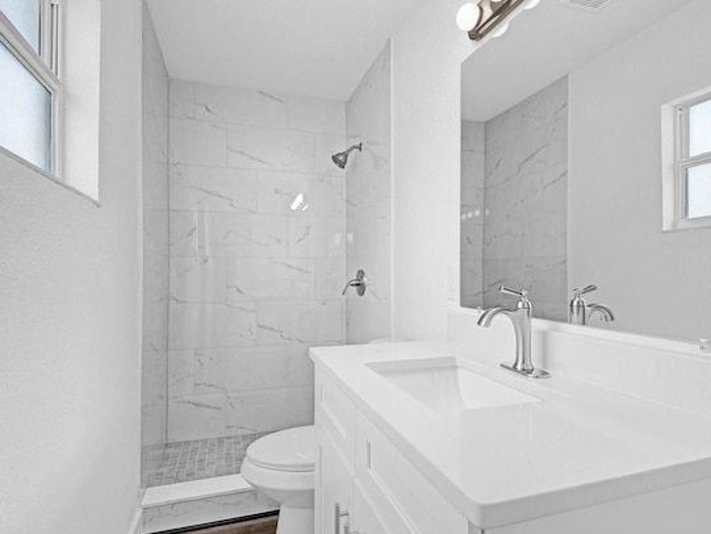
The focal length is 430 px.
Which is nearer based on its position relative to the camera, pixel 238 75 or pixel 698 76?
pixel 698 76

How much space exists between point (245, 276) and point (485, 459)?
99.7 inches

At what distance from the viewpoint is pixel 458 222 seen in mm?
1664

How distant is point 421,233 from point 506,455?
1407mm

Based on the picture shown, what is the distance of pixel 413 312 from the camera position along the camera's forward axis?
80.7 inches

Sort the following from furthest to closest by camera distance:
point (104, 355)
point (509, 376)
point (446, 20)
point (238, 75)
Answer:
1. point (238, 75)
2. point (446, 20)
3. point (104, 355)
4. point (509, 376)

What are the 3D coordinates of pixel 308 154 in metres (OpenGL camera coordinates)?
(-0.34, 0.81, -3.11)

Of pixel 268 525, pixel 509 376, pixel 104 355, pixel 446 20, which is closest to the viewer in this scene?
pixel 509 376

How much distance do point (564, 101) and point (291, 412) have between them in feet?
8.43

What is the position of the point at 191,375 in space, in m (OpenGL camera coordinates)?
(-1.07, -0.71, -2.81)

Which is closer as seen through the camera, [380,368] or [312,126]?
[380,368]

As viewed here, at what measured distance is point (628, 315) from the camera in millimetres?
977

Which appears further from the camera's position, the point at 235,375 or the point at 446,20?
the point at 235,375

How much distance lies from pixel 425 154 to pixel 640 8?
1.02 m

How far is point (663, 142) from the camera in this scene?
0.91 metres

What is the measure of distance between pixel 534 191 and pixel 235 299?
218cm

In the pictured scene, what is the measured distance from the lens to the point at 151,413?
220 centimetres

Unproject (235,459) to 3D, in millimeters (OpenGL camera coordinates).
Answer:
(-700, -1127, -2514)

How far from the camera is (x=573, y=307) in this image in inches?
44.5

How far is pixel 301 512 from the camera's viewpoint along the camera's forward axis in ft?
5.75

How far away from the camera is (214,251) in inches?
114

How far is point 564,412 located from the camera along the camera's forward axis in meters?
0.83

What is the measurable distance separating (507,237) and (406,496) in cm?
91
